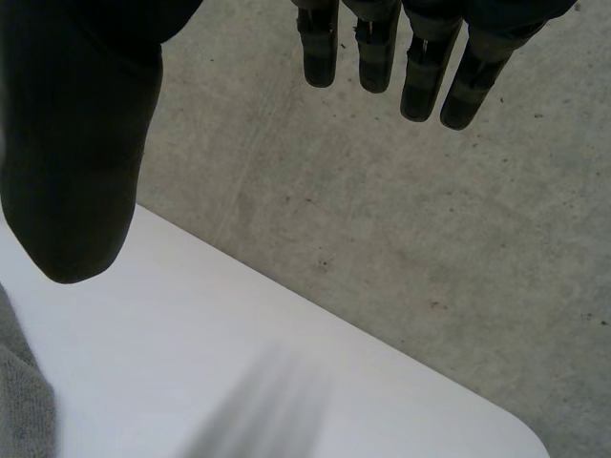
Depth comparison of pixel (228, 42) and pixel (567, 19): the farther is pixel (228, 42).
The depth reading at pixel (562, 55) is 54.2 cm.
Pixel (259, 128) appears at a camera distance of 67.8 cm.
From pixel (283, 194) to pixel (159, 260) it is 23.9 cm.
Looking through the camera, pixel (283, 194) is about 68.6 cm away.
